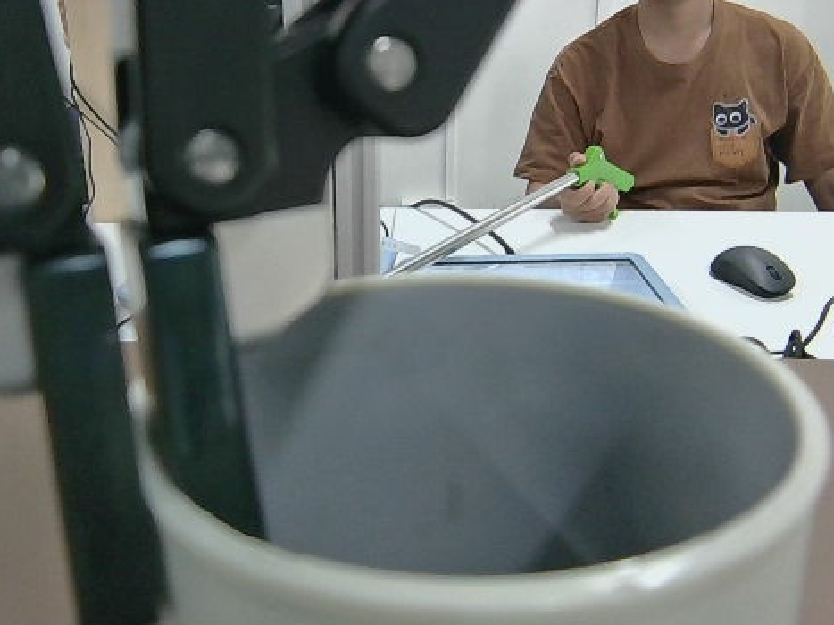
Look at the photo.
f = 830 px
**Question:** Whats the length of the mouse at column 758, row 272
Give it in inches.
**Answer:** Probably 3.7in.

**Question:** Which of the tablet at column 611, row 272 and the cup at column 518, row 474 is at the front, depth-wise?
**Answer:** I'd say the cup.

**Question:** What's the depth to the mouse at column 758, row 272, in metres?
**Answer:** Close to 0.985m.

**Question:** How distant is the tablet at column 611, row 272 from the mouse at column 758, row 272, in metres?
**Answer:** Straight line: 0.179m.

